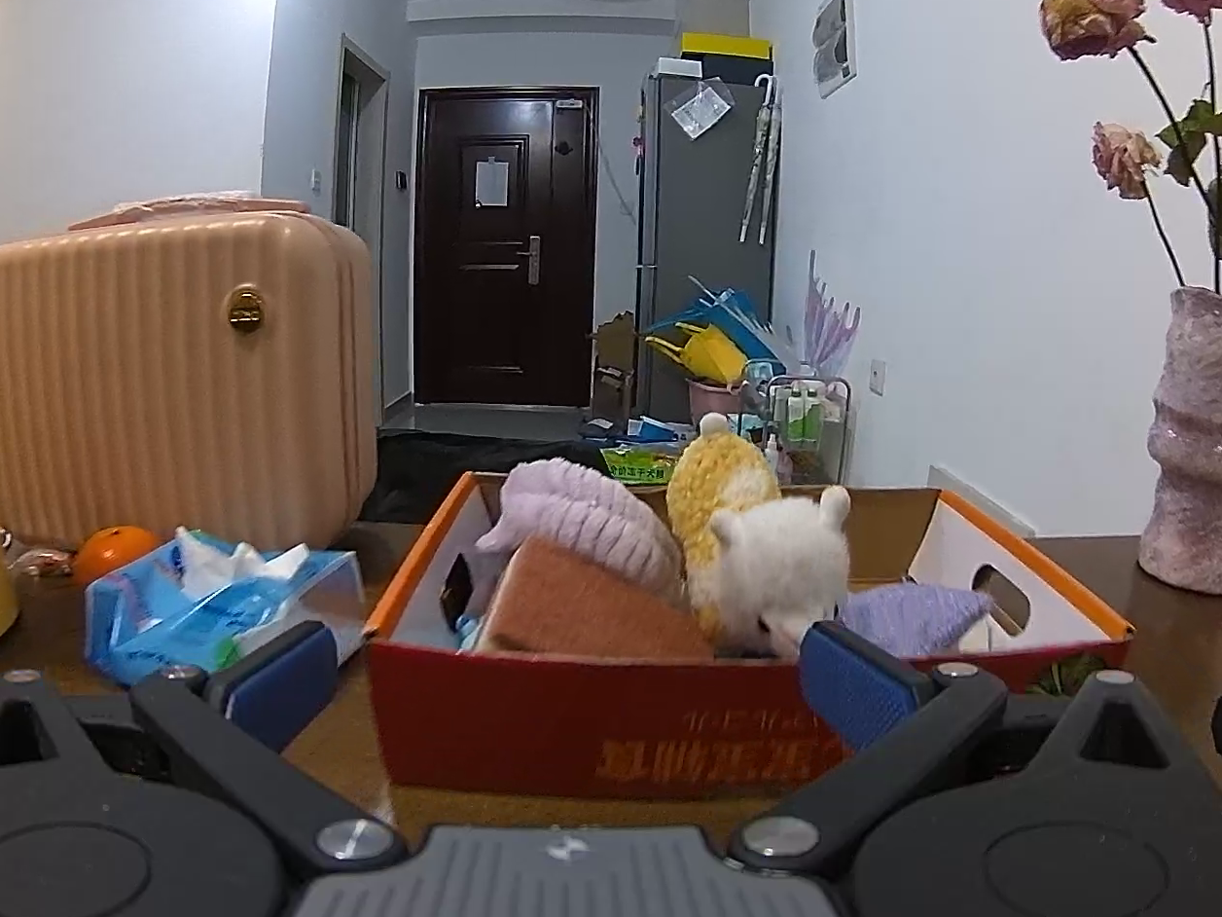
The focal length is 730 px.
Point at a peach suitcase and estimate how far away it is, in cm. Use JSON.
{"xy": [176, 367], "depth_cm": 40.4}
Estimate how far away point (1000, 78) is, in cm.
105.5
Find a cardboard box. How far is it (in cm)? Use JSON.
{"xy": [468, 723], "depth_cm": 25.9}
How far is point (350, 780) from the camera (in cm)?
27.1
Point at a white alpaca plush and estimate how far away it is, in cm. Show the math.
Pixel: (781, 573)
Edges: (779, 500), (790, 658)
Apparent span = √((790 - 779)² + (658 - 500)²) = 158 px
Physical span ≈ 5.8 cm
Distance from the camera = focal length × physical span / apparent span = 730 × 5.8 / 158 = 26.8 cm
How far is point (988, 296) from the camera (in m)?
1.20
